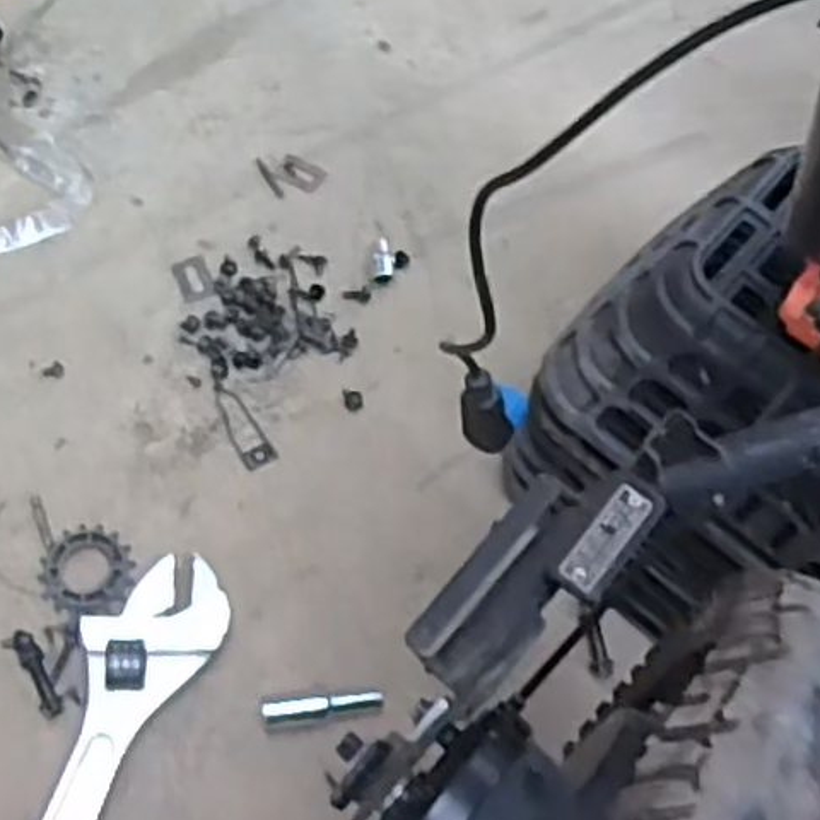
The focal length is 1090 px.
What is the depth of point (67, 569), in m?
0.76
